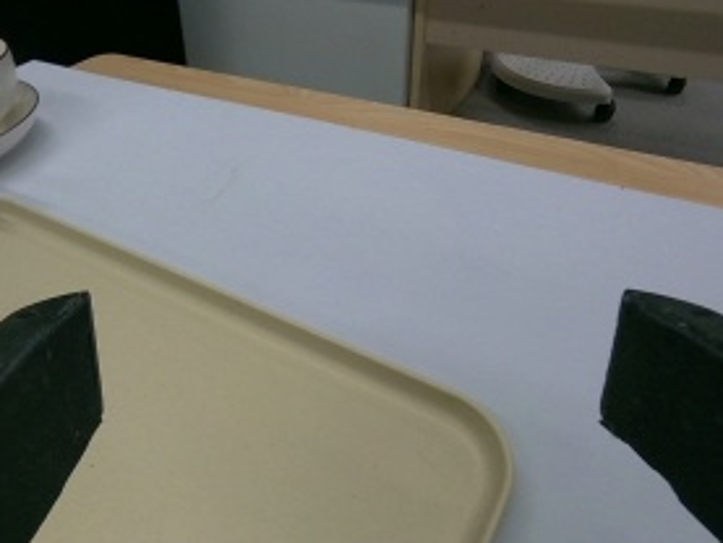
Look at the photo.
- I'd like to know the distance between point x=377, y=317 and the tray at x=176, y=398. I need it in mm.
- Roughly 106 millimetres in a straight line.
- I'd like to know the distance between point x=69, y=176 and point x=520, y=63. I need it in mm.
- Roughly 1694 millimetres in a straight line.
- I'd like to know the distance between point x=562, y=249 and point x=716, y=264. I need it in mm.
- Roughly 77 millimetres in a straight line.
- I'd like to know the distance between point x=711, y=157 and point x=24, y=502. I need it in mm.
- Roughly 1748 millimetres in a straight line.
- What's the distance to the tray at x=176, y=398 from the camera position? I need it in mm.
- Looks like 247 millimetres.
- Tell me the distance from the viewpoint to point x=711, y=157. I need it in mm.
- Point x=711, y=157 sits about 1523 millimetres away.
